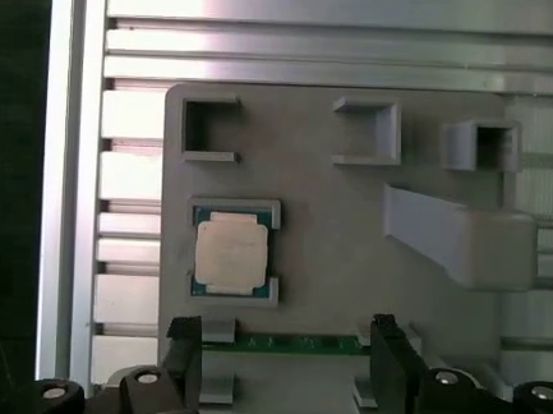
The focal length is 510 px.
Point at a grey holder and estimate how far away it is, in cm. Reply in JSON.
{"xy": [483, 247], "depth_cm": 18.3}
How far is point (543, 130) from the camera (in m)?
0.331
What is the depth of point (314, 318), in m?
0.321
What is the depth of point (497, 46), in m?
0.333
